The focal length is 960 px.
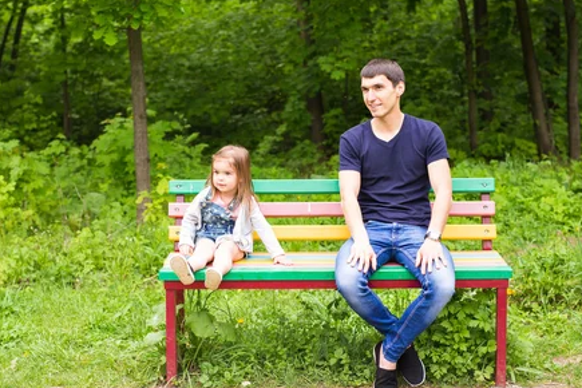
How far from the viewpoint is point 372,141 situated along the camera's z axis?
4.90m

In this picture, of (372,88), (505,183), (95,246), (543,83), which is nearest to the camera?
(372,88)

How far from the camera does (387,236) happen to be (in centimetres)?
481

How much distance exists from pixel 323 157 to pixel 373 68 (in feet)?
24.2

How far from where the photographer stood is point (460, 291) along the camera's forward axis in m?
4.84

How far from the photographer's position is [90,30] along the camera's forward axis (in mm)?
8182

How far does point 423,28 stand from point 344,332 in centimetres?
922

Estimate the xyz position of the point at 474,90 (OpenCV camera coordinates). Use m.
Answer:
(2.28, -1.29, 11.99)

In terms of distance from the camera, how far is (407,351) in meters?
4.79

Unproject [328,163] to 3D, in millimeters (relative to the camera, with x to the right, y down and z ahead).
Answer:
(449, -362, 11503)

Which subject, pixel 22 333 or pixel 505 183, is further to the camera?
pixel 505 183

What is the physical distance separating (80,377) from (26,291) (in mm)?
1652

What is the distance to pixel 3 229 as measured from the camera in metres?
7.79

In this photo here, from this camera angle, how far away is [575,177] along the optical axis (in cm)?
974

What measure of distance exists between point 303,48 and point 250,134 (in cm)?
177

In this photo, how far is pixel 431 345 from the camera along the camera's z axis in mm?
4834

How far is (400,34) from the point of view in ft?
44.3

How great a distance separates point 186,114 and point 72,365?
7949 mm

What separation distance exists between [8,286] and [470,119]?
716 cm

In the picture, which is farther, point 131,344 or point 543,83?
point 543,83

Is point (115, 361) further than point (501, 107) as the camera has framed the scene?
No

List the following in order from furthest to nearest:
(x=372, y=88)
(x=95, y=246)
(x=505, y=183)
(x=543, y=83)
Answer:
(x=543, y=83) > (x=505, y=183) > (x=95, y=246) > (x=372, y=88)

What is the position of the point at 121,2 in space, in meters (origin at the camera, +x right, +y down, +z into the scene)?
(-1.38, -1.56, 7.67)
